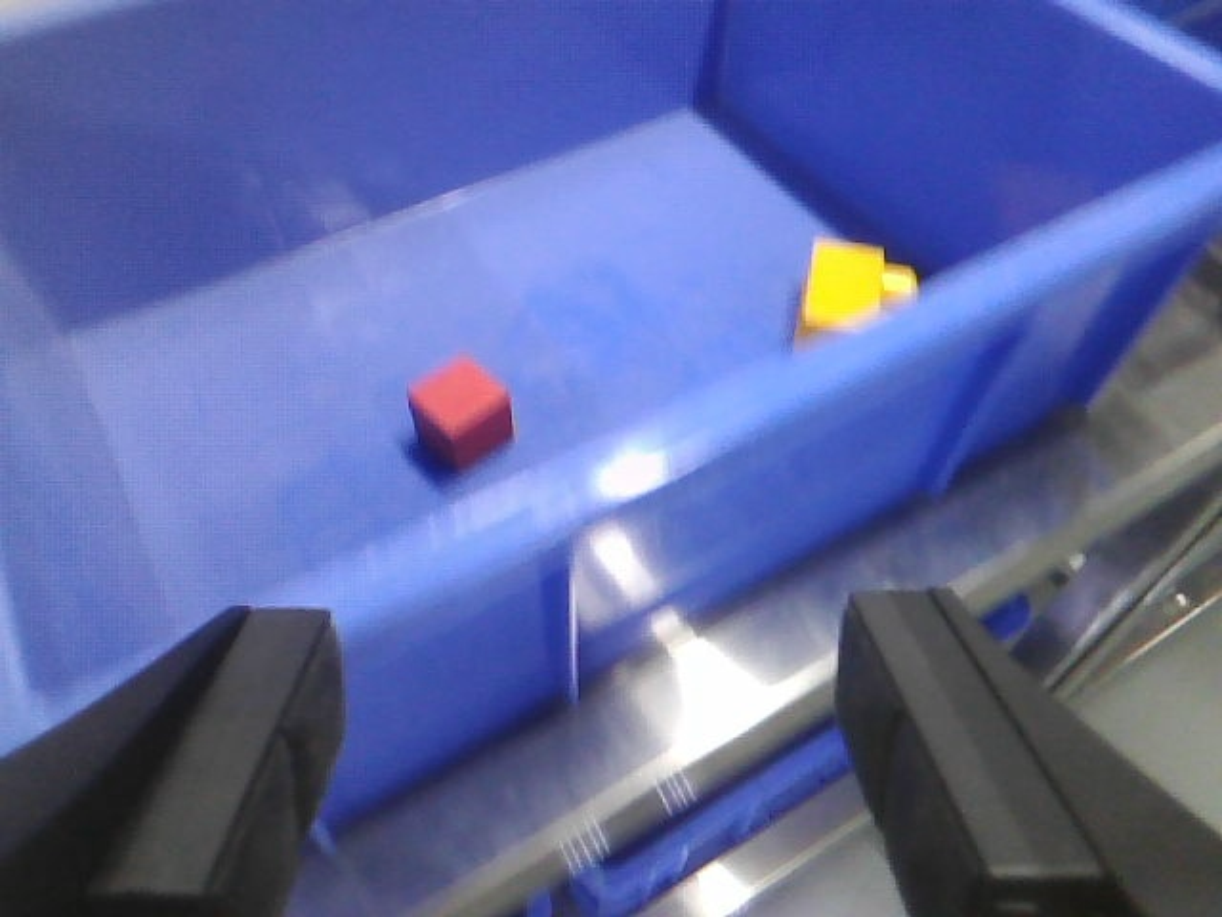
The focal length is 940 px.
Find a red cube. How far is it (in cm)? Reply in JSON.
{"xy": [463, 409], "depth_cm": 42.5}
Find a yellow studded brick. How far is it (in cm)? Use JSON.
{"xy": [850, 285], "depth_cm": 47.3}
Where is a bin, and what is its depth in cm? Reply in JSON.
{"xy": [631, 478], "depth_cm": 25.4}
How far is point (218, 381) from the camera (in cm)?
48.7
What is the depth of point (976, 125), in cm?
45.4
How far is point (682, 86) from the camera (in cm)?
60.1
